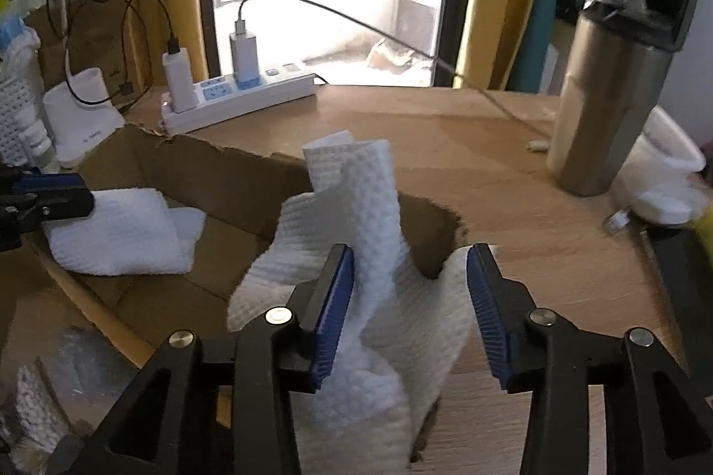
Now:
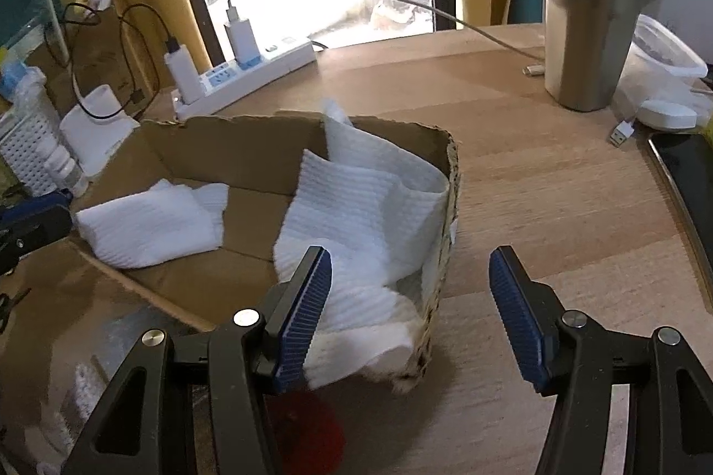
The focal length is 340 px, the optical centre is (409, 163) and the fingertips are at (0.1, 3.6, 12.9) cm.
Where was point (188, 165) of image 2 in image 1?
[166, 182]
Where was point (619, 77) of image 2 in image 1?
[621, 165]
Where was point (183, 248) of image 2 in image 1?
[147, 264]
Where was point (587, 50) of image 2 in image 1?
[597, 137]
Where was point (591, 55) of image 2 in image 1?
[601, 141]
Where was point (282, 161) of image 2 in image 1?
[266, 202]
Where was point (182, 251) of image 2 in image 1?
[146, 267]
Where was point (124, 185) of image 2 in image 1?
[97, 181]
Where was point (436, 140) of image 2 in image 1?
[444, 219]
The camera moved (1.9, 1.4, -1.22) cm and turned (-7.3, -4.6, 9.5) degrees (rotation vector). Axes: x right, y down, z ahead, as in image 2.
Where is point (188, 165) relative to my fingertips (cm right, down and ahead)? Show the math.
Match in image 1: (166, 182)
Lens distortion: too large to triangulate
Estimated depth ≈ 24.4 cm
Right of the camera ≈ -18.7 cm
Down from the camera ≈ 0.2 cm
Offset = (right, down, depth) - fingertips = (-18.7, 0.2, 24.4) - (0.1, 3.6, 12.9) = (-18.8, -3.4, 11.5) cm
Between the fingers? no
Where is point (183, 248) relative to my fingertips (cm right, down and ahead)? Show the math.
Match in image 1: (147, 264)
Lens distortion: too large to triangulate
Estimated depth ≈ 19.7 cm
Right of the camera ≈ -16.1 cm
Down from the camera ≈ 6.0 cm
Offset = (right, down, depth) - fingertips = (-16.1, 6.0, 19.7) - (0.1, 3.6, 12.9) = (-16.2, 2.4, 6.8) cm
Between the fingers? no
